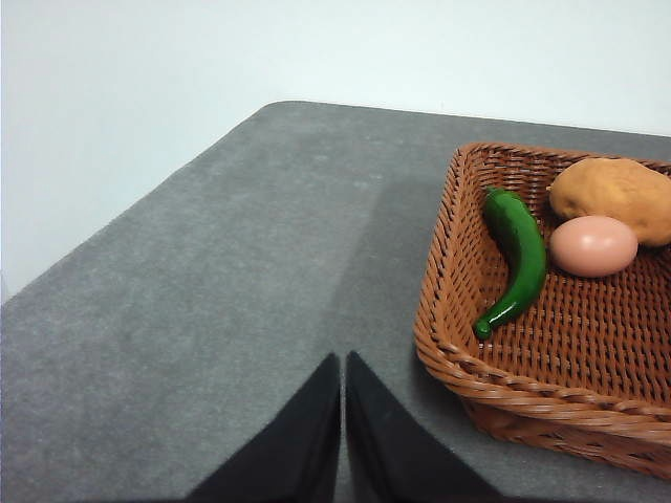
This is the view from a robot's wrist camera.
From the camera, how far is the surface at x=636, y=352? 11.2 inches from the camera.
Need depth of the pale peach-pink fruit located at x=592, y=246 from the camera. Somewhere near 12.8 inches.
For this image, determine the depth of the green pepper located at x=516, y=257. 13.0 inches or so.
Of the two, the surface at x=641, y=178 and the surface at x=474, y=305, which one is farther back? The surface at x=641, y=178 is further.
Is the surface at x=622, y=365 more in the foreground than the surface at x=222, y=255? yes
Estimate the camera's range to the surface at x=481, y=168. It's roughly 16.6 inches from the lens.
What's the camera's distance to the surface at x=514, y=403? It's roughly 7.6 inches from the lens.
